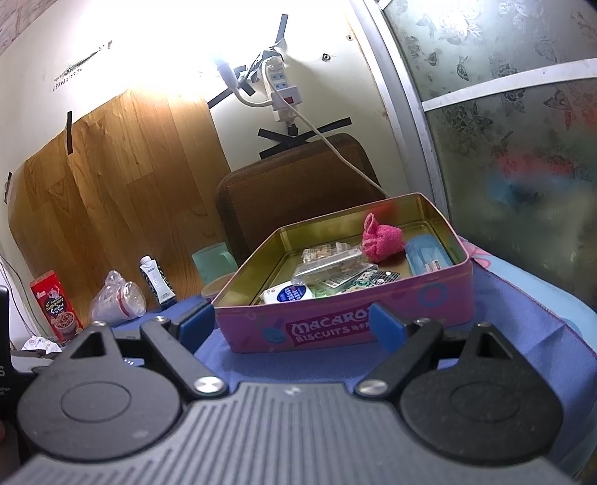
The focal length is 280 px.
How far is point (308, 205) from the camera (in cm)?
60.9
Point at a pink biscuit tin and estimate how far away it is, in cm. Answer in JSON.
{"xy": [336, 320], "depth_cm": 25.9}
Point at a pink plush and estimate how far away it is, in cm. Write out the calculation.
Location: (382, 241)
Endpoints: (370, 260), (389, 225)
Span in the image = sqrt((389 - 370)**2 + (260 - 225)**2) = 40 px
Real span ~ 6.0 cm
Depth = focal length * real span / span in the image = 280 * 6.0 / 40 = 42.0 cm
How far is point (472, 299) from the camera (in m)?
0.222
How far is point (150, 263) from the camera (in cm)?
59.6
